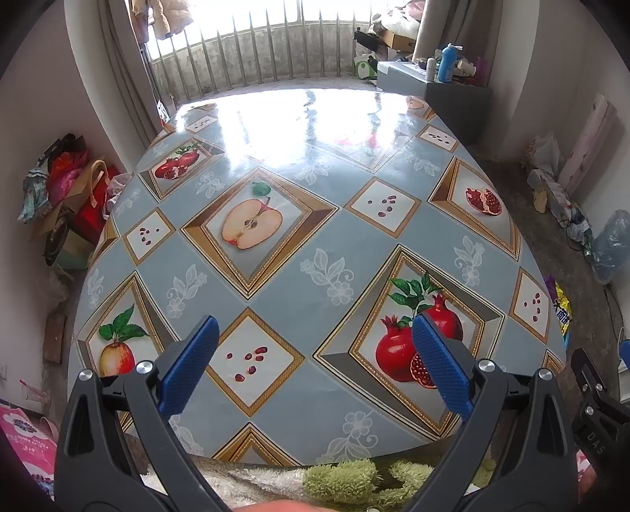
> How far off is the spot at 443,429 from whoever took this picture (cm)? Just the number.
13.2
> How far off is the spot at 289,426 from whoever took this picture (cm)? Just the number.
14.6
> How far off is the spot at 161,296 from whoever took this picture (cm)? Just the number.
20.9
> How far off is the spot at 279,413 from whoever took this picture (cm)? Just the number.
15.2
